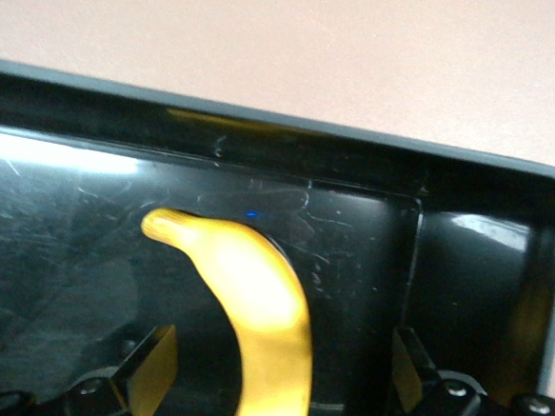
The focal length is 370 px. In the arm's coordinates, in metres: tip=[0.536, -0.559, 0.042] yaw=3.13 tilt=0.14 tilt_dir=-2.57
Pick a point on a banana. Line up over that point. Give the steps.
Banana: at (263, 310)
Where the gripper would land: (284, 349)
Error right in the picture ≈ -0.009 m
Error up in the picture ≈ 0.019 m
Picture right, in the arm's axes = (cos(yaw), sin(yaw)) = (cos(3.13), sin(3.13)) = (-1.000, 0.012)
Picture up, in the arm's axes = (-sin(yaw), cos(yaw)) = (-0.012, -1.000)
Move = error right × picture right + error up × picture up = -0.009 × (-1.000, 0.012) + 0.019 × (-0.012, -1.000) = (0.009, -0.019) m
Target = tip + move = (0.536, -0.559) + (0.009, -0.019) = (0.545, -0.578) m
Length of the move = √(0.009² + (-0.019)²) = 0.021 m
Already lined up (within 0.02 m)? 0.021 ≥ 0.02, so no
